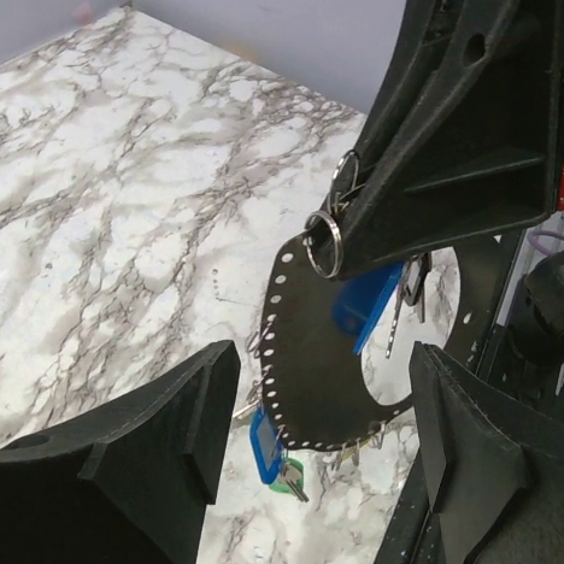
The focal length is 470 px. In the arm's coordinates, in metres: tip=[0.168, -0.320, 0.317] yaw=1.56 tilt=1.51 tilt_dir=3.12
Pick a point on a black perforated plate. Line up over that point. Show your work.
Black perforated plate: at (310, 350)
Where the gripper would land: (275, 531)
Offset right in the image ≈ 0.000 m
Offset up in the image ≈ 0.030 m
Image right, in the arm's axes = (cos(yaw), sin(yaw)) = (cos(1.56), sin(1.56)) = (0.011, 1.000)
Image up, in the arm's axes = (-sin(yaw), cos(yaw)) = (-1.000, 0.011)
Move = offset right × image right + offset up × image up = 0.000 × (0.011, 1.000) + 0.030 × (-1.000, 0.011) = (-0.030, 0.000) m
Goal = tip + move = (0.168, -0.320) + (-0.030, 0.000) = (0.138, -0.320) m
Length of the move = √((-0.030)² + 0.000²) = 0.030 m
Lined up before moving (within 0.02 m)? 0.030 ≥ 0.02, so no
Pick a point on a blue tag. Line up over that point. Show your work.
Blue tag: at (369, 307)
Where the gripper would land: (275, 531)
Offset right in the image ≈ 0.022 m
Offset up in the image ≈ 0.040 m
Image right, in the arm's axes = (cos(yaw), sin(yaw)) = (cos(1.56), sin(1.56)) = (0.011, 1.000)
Image up, in the arm's axes = (-sin(yaw), cos(yaw)) = (-1.000, 0.011)
Move = offset right × image right + offset up × image up = 0.022 × (0.011, 1.000) + 0.040 × (-1.000, 0.011) = (-0.040, 0.022) m
Goal = tip + move = (0.168, -0.320) + (-0.040, 0.022) = (0.128, -0.298) m
Length of the move = √((-0.040)² + 0.022²) = 0.046 m
Lined up before moving (within 0.02 m)? 0.046 ≥ 0.02, so no
